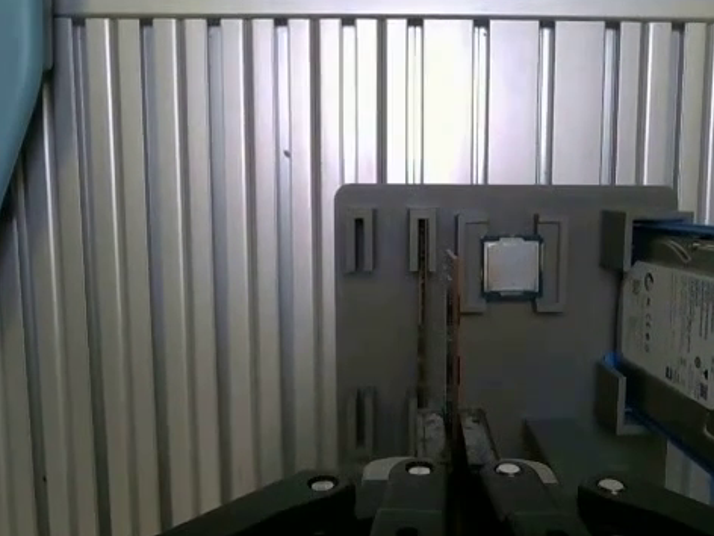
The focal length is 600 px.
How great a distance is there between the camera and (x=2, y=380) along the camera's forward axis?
15.44 inches

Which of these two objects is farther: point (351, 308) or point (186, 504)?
point (186, 504)

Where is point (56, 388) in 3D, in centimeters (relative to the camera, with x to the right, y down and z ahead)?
(-18.6, 7.5, 38.5)

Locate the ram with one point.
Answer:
(451,338)

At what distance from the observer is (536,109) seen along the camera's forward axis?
34.8cm

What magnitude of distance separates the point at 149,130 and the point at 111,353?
138 mm

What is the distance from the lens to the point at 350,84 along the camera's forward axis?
1.160 feet

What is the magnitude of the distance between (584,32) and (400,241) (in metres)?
0.165

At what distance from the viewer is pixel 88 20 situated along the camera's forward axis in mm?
357

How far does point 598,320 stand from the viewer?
1.146ft

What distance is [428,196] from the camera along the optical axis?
1.145 feet

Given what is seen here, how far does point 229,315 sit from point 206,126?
0.114 metres

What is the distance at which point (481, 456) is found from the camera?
0.121 m

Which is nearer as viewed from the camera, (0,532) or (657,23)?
(657,23)

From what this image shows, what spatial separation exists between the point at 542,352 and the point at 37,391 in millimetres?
316

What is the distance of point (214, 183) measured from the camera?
1.200 feet

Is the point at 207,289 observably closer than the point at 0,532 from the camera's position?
Yes

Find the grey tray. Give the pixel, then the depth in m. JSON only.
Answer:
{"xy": [527, 377], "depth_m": 0.357}

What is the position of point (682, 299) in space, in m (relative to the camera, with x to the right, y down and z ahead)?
(0.154, 0.015, 0.269)
